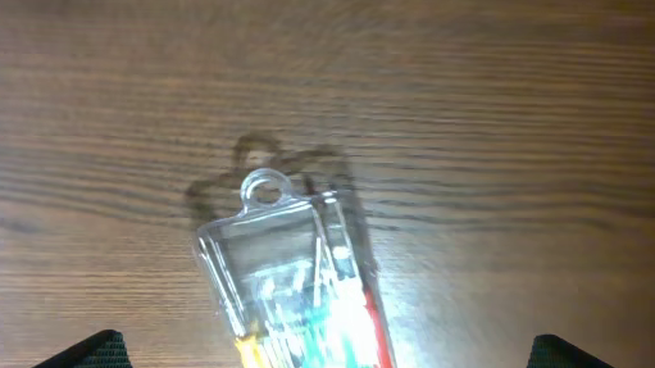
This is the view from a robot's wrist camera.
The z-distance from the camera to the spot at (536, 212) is 0.201 m.
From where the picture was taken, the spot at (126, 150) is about 0.170 m away.
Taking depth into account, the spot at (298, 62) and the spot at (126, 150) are 0.078 m apart.
